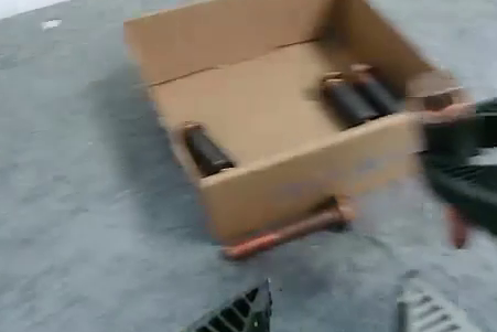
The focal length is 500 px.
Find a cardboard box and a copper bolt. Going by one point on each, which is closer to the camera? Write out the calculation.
Cardboard box: pixel (235, 63), depth ≈ 36.8 cm
Copper bolt: pixel (339, 214), depth ≈ 27.2 cm
Depths: 27.2 < 36.8
Closer: copper bolt
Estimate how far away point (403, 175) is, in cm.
30.2
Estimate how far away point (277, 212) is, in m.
0.272
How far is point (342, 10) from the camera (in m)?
0.364
